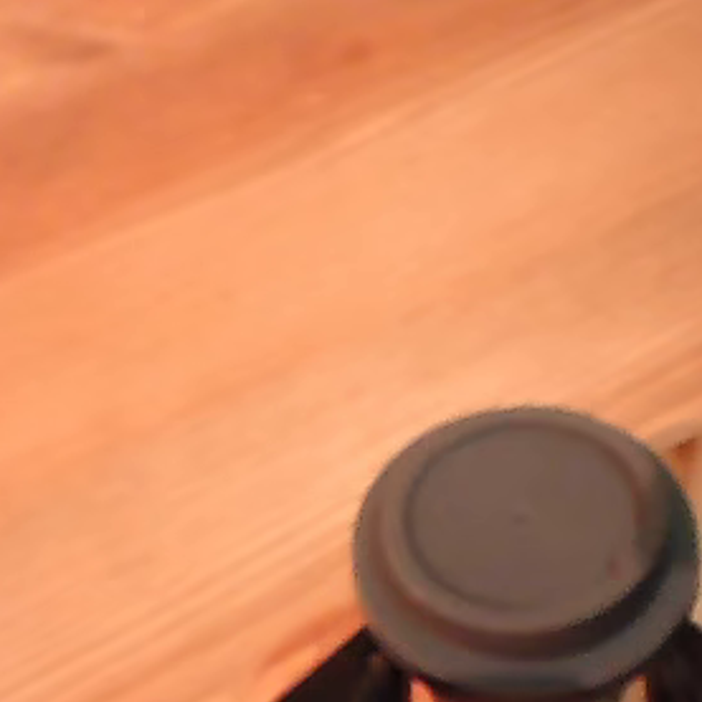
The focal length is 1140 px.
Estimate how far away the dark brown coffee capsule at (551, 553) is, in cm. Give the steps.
Actual size ≈ 3.7 cm
Endpoints: (353, 553), (698, 553)
Size in the image = 698 - 353 = 345 px
Depth = focal length · actual size / size in the image = 1140 · 3.7 / 345 = 12.2 cm
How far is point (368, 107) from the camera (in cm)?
23.5
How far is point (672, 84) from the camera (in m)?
0.238
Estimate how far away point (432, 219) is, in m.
0.218
